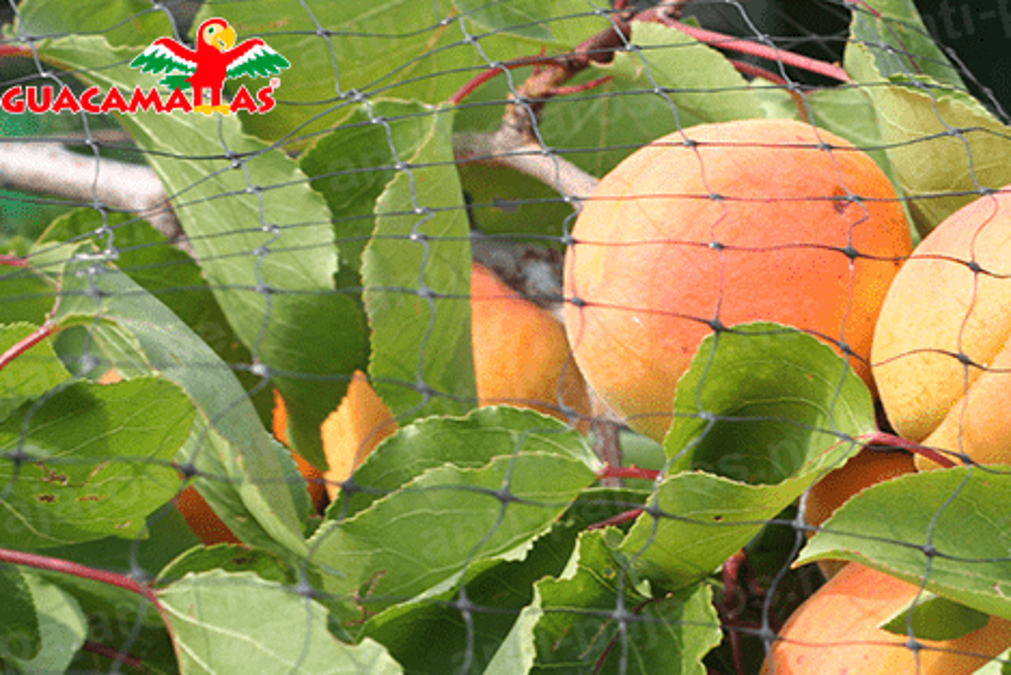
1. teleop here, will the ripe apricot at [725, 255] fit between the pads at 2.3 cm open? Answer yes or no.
No.
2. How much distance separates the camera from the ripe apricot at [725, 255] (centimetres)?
29.3 cm.
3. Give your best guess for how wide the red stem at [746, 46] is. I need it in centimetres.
0.2 cm.
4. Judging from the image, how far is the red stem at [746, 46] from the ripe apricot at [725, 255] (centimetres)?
6.9 cm.
